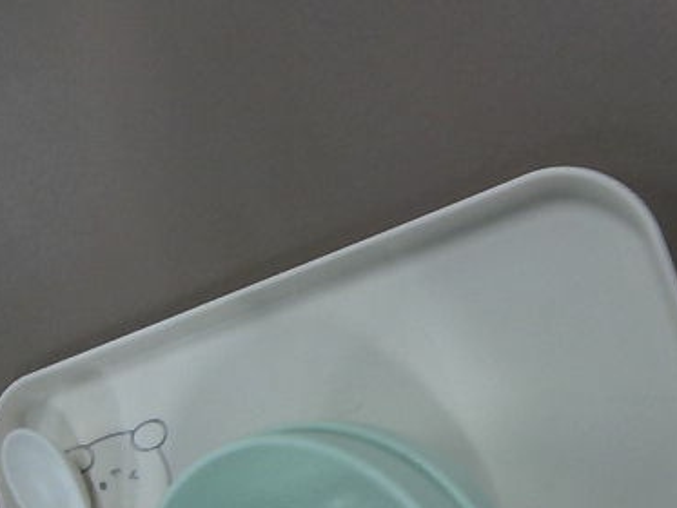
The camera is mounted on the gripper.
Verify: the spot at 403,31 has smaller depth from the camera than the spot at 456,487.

nope

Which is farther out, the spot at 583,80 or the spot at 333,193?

Probably the spot at 333,193.

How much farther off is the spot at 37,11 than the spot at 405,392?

Around 8.0 centimetres, I think.

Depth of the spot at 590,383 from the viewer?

Maybe 28.2 centimetres.

